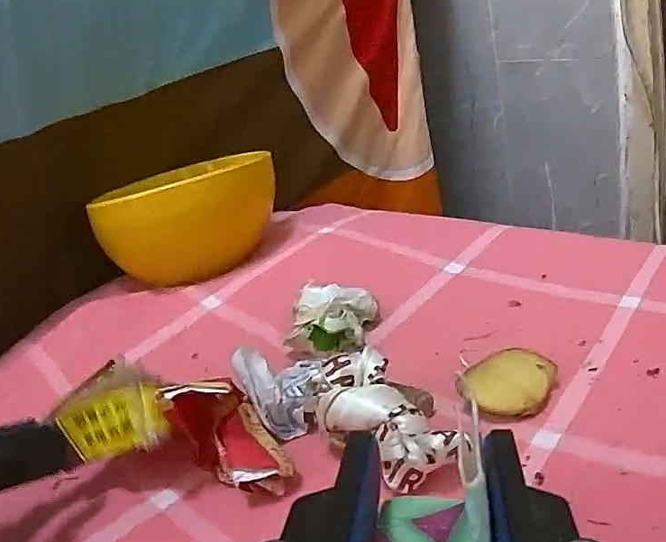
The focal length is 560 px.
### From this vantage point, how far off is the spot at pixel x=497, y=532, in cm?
8.5

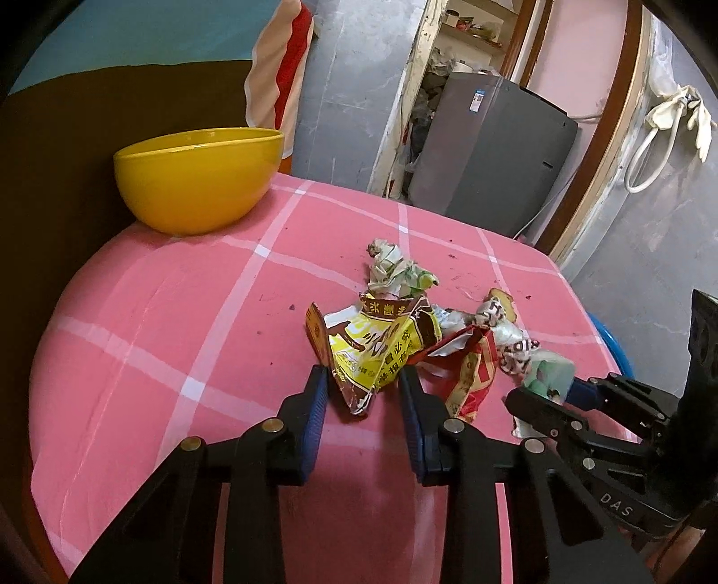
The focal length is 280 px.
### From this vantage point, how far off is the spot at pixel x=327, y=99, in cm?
48.3

